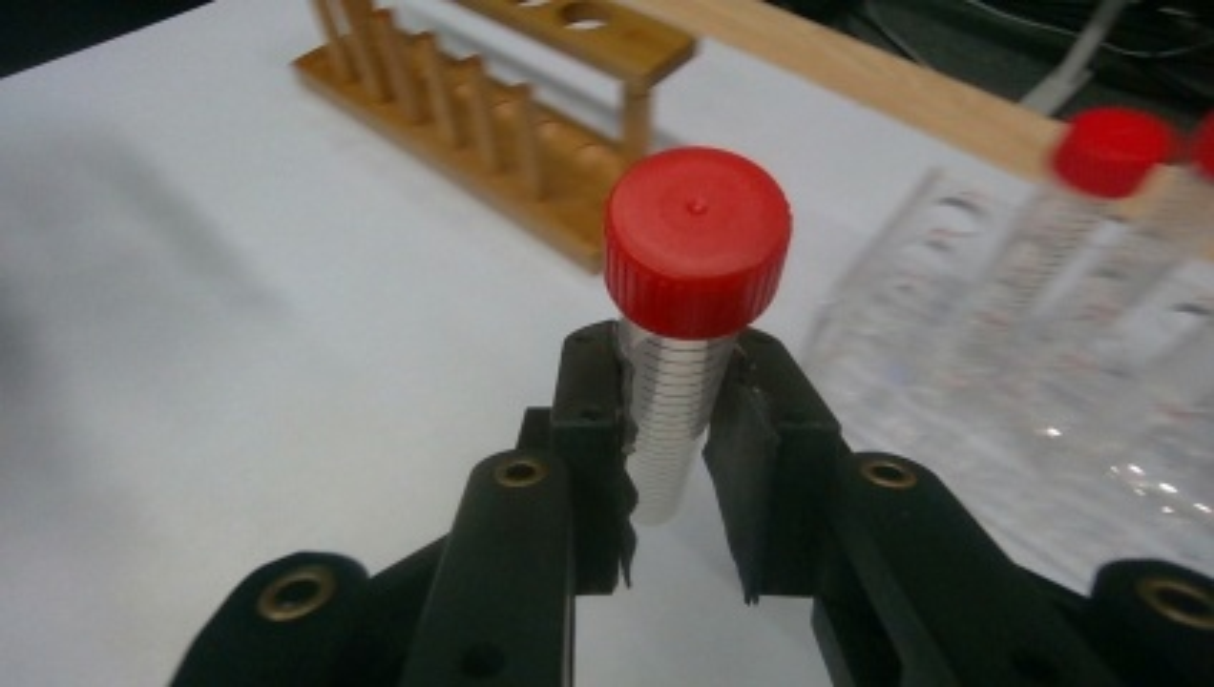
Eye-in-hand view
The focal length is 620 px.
I want to know how far the red cap at (697, 221) is from the camera. No need to be exact.
roughly 6 centimeters
